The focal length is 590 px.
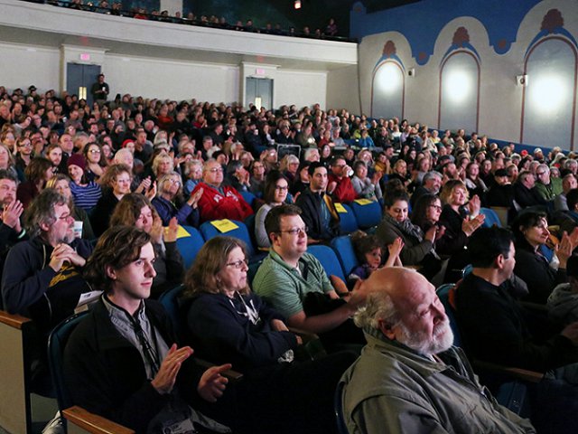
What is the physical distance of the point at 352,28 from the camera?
1809 cm

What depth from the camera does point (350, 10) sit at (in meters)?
18.1

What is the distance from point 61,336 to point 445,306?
1.54m

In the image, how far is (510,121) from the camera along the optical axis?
1398cm

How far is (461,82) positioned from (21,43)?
428 inches

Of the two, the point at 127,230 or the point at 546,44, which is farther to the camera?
the point at 546,44

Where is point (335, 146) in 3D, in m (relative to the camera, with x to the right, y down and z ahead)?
(0.91, -1.37, 11.56)

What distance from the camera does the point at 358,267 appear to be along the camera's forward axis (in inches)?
144

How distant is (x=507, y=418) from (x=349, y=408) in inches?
22.8

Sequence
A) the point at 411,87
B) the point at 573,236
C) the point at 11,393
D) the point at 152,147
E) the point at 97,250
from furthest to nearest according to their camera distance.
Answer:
the point at 411,87
the point at 152,147
the point at 573,236
the point at 11,393
the point at 97,250

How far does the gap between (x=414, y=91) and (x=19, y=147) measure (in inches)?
493

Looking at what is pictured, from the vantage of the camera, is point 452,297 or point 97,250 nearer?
point 97,250

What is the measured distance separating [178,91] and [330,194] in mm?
11671

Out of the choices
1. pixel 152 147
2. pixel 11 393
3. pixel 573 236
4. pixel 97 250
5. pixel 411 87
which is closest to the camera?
pixel 97 250

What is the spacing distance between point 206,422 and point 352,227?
3612mm

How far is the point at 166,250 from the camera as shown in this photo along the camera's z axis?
3.18 meters

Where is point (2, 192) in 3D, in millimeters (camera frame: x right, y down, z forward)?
(-1623, -141, 3354)

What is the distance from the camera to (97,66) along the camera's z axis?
14664 millimetres

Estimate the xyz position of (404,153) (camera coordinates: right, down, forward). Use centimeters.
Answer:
(230, -127, 1184)

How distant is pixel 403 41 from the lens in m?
16.6

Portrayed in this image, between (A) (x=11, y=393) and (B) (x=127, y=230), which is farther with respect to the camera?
(A) (x=11, y=393)

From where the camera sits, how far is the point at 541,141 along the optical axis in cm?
1331

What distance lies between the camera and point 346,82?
18500mm
